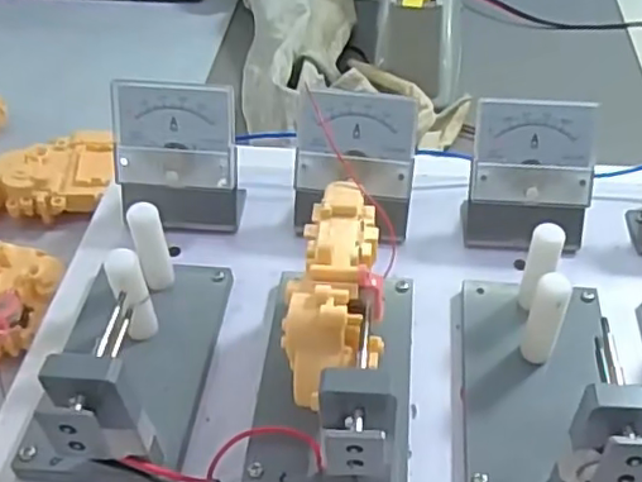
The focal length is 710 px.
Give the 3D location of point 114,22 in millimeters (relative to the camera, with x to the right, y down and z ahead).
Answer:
(-216, -230, 761)

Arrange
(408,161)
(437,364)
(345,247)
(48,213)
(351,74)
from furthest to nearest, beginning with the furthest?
(351,74) → (48,213) → (408,161) → (437,364) → (345,247)

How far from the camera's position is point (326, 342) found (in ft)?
0.879

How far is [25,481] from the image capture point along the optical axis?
309 mm

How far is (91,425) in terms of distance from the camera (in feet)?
0.818

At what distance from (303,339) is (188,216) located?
17.4 cm

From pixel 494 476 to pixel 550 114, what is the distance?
7.47 inches

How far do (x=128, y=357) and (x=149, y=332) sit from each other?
17mm

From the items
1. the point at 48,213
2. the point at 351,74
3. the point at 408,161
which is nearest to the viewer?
the point at 408,161

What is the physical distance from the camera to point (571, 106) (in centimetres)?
37.0

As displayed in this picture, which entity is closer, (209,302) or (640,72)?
(209,302)

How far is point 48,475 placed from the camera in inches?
12.08

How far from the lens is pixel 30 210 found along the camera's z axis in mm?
506

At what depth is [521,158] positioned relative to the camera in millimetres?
376

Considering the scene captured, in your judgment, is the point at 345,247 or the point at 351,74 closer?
the point at 345,247

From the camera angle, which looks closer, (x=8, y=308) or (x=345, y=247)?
(x=345, y=247)

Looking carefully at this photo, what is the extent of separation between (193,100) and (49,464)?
192 millimetres

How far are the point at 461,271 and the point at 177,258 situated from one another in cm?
15.7

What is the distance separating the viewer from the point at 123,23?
75.7 cm

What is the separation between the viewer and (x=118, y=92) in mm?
384

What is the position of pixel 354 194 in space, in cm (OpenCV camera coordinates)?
(1.5, -2.1, 31.4)

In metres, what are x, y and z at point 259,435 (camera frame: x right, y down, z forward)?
(-0.027, 0.085, 0.312)

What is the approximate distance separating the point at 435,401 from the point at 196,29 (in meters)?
0.526
